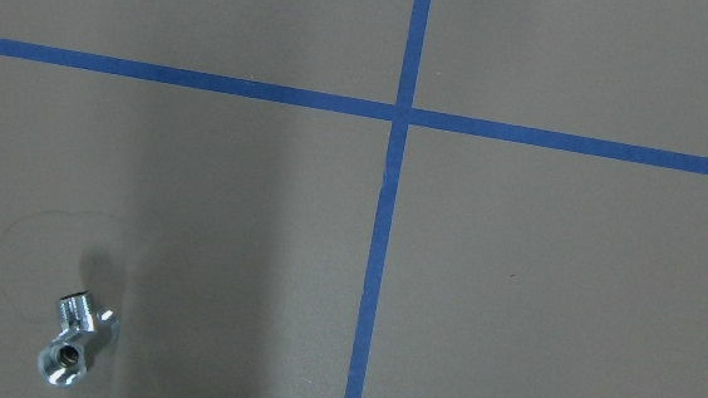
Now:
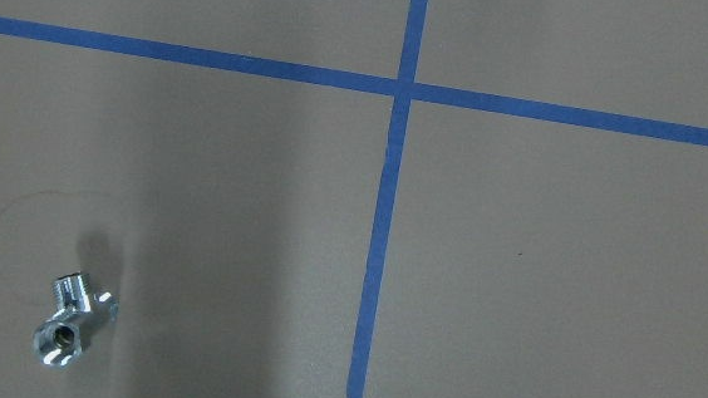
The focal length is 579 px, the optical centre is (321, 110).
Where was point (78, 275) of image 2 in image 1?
[82, 295]
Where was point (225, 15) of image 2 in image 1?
[227, 40]
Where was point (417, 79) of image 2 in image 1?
[414, 105]
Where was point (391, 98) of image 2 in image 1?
[389, 123]
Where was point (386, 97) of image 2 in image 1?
[384, 122]
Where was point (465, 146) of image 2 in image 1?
[460, 170]
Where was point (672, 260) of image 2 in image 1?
[658, 282]
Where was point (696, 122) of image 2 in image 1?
[682, 149]
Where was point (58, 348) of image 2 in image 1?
[62, 367]
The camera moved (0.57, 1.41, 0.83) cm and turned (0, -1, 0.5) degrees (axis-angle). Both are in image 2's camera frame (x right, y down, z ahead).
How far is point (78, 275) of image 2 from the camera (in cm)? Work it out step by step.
In image 1: (82, 295)
Lens distortion: small
Corrected for the turn = (82, 295) rotated by (0, 1, -0.5) degrees = (95, 296)
Disparity in y = 296 − 275 = 21 px
Pixels from centre = 296 − 110 = 186 px
Depth = (focal length × move down − pixels from centre × move ahead) ÷ disparity = (579 × 1.41 − 186 × 0.83) ÷ 21 = (816.39 − 154.38) ÷ 21 = 662.01 ÷ 21 = 31.5 cm
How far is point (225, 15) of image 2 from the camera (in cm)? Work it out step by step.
In image 1: (227, 40)
Lens distortion: small
Corrected for the turn = (227, 40) rotated by (0, 1, -0.5) degrees = (237, 41)
Disparity in y = 41 − 15 = 26 px
Pixels from centre = 41 − 110 = -69 px
Depth = (focal length × move down − pixels from centre × move ahead) ÷ disparity = (579 × 1.41 − (-69) × 0.83) ÷ 26 = (816.39 − (-57.27)) ÷ 26 = 873.66 ÷ 26 = 33.6 cm
